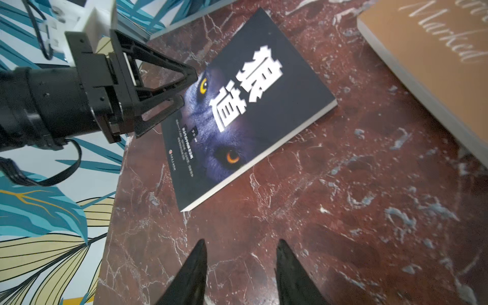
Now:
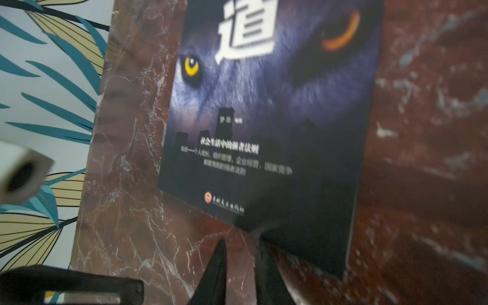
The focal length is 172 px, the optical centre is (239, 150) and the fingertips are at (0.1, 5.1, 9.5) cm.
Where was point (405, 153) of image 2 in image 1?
[333, 223]
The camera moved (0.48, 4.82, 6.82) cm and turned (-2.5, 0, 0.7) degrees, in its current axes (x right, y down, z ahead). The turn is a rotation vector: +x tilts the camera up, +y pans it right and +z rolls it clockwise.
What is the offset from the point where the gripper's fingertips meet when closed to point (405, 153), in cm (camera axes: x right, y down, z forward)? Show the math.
Same point in image 1: (333, 223)
Lens distortion: small
Corrected for the turn = (333, 223) rotated by (2.5, 0, -0.7) degrees = (332, 213)
Shift in x = 332 - 405 = -73 px
Pixels from centre = 332 - 239 = 93 px
Depth = (focal length * move right - pixels from centre * move ahead) / shift = (172 * 0.48 - 93 * 6.82) / (-73) = (82.56 - 634.26) / (-73) = -551.7 / (-73) = 7.6 cm
Right of the camera = (x - centre x) * depth / focal length = (405 - 239) * 7.6 / 172 = 7.3 cm
Down from the camera = (y - centre y) * depth / focal length = (153 - 150) * 7.6 / 172 = 0.1 cm
From the fingertips = (right, down, depth) - fingertips = (7.3, 0.1, 7.6) - (0.1, 5.1, 9.5) = (7.2, -5.0, -1.9) cm
Is that point where the fingertips would close? no
